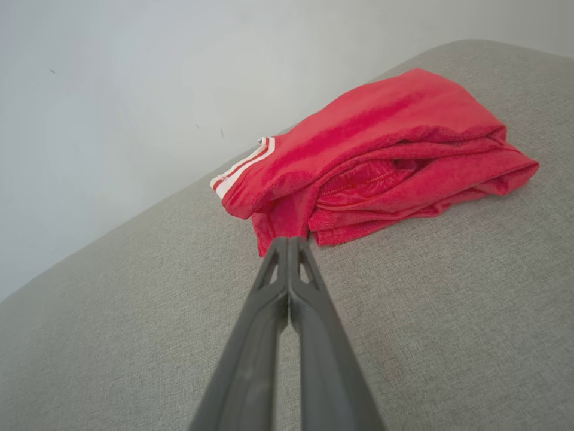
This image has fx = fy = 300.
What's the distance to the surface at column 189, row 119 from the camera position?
The camera is 57.6 centimetres from the surface at column 189, row 119.
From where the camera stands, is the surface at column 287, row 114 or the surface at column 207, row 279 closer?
The closer one is the surface at column 207, row 279.
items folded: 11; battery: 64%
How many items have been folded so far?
11 items
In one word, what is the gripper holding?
Nothing
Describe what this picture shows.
A folded red garment with white-striped trim lies on a grey fabric-like surface in front of a pale wall, with the gripper's dark grey fingers at the bottom.
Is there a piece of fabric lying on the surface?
Yes, a piece of fabric is lying on the surface.
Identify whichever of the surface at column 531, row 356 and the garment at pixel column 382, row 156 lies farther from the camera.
The garment at pixel column 382, row 156, I'd say.
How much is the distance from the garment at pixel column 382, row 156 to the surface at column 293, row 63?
42.1 centimetres or so.
